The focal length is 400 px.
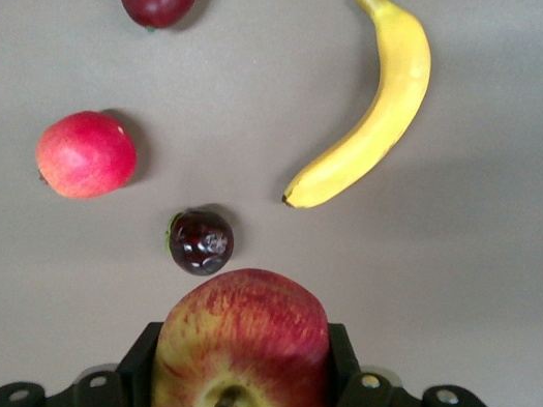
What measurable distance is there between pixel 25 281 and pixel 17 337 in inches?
3.14

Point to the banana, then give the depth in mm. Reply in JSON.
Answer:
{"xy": [374, 105], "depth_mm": 327}

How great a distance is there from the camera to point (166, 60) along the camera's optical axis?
14.09 inches

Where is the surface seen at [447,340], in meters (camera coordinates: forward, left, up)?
(0.425, -0.187, -0.145)

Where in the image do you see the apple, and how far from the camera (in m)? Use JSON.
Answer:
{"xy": [241, 348], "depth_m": 0.122}

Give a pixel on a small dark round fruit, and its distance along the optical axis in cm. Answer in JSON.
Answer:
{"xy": [201, 241], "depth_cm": 35.8}

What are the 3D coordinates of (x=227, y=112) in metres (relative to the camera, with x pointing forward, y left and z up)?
(0.368, 0.041, 0.084)

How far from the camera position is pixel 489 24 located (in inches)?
12.93

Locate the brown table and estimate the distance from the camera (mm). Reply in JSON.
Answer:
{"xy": [494, 291], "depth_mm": 403}

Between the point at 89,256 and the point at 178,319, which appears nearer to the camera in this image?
the point at 178,319

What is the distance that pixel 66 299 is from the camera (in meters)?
0.447

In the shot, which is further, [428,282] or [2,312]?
[2,312]

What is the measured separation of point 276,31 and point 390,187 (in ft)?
0.574

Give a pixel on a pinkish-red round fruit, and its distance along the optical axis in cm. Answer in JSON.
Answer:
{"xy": [86, 153], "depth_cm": 32.5}

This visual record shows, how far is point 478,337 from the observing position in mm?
420

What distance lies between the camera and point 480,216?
38.0 cm

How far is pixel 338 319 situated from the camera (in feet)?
1.401

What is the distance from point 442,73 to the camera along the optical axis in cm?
34.3

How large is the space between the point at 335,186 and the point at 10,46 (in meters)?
0.323

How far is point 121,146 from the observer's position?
1.130 feet

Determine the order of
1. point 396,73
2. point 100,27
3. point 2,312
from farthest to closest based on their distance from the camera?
point 2,312
point 100,27
point 396,73

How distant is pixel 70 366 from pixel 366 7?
1.637 ft
